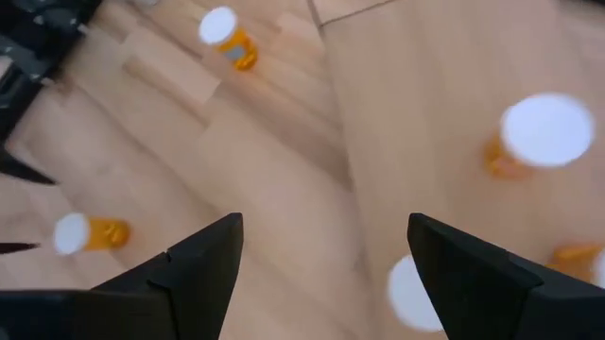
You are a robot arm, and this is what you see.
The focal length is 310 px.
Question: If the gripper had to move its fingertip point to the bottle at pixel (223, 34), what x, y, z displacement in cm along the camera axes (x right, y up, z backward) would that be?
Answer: (-9.3, 16.9, -22.4)

